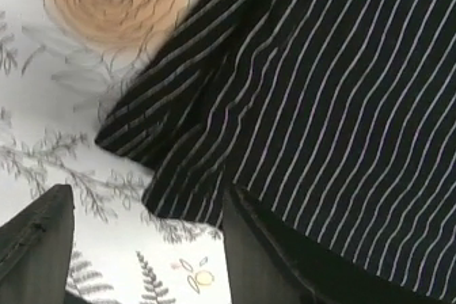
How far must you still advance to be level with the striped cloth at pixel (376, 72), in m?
0.029
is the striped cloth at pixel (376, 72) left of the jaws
nope
